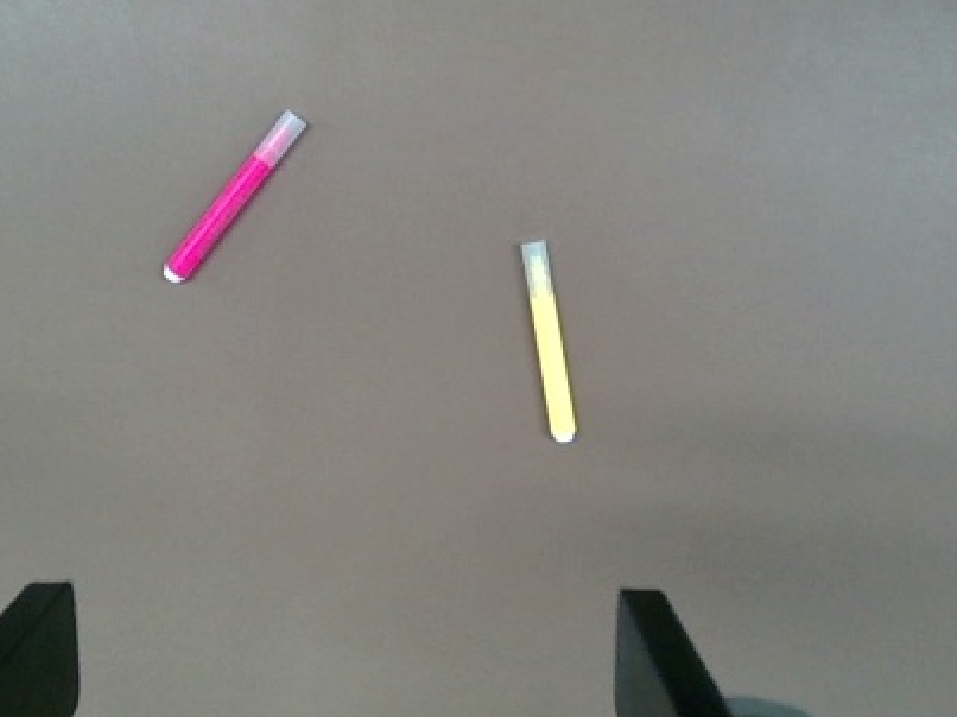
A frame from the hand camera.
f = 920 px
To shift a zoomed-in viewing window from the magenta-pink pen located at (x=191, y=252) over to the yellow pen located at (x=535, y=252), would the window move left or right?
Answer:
right
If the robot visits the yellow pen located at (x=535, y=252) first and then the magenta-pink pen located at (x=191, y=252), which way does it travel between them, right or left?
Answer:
left
